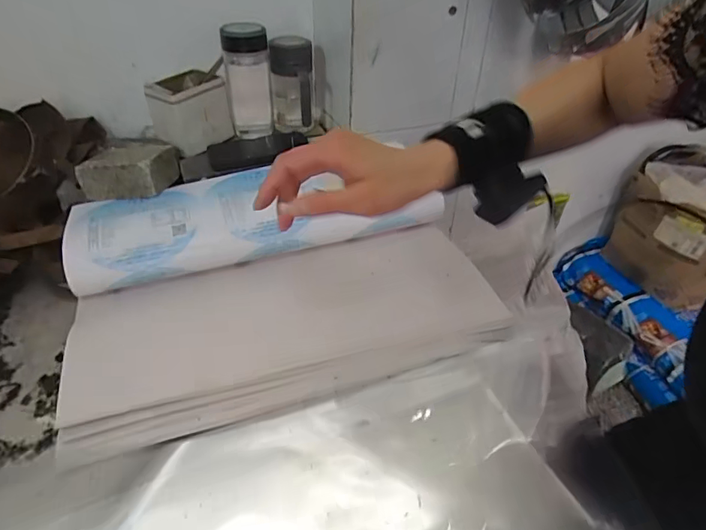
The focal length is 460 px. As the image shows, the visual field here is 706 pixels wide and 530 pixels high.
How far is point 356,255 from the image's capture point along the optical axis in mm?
622

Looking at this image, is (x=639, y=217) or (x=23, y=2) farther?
(x=639, y=217)

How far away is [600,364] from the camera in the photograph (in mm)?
1200

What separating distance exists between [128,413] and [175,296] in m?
0.164

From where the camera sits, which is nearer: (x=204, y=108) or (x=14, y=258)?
(x=14, y=258)

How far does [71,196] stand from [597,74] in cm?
70.6

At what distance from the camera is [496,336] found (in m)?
0.548

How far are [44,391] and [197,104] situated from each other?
496 millimetres

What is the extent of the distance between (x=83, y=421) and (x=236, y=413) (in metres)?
0.137

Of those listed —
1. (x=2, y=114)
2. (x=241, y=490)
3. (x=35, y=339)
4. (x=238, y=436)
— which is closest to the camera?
(x=241, y=490)

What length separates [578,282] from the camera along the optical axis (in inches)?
58.74

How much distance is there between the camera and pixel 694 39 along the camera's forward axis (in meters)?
0.239

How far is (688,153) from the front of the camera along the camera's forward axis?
1.337 metres

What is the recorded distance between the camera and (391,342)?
20.28 inches

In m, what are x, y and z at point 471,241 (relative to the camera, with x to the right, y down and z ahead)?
(0.190, -0.037, 0.734)

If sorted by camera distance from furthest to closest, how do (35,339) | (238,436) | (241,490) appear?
(35,339), (238,436), (241,490)

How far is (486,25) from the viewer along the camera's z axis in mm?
771

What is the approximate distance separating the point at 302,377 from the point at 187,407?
4.48 inches

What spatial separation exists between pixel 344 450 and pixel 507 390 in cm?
18.5

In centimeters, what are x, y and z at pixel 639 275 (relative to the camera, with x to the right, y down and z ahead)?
(88.1, 3.2, 141.1)

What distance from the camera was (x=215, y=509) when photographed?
35.0 cm

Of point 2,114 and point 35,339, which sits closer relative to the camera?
point 35,339

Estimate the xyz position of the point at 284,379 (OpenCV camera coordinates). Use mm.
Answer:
(-70, 117, 469)
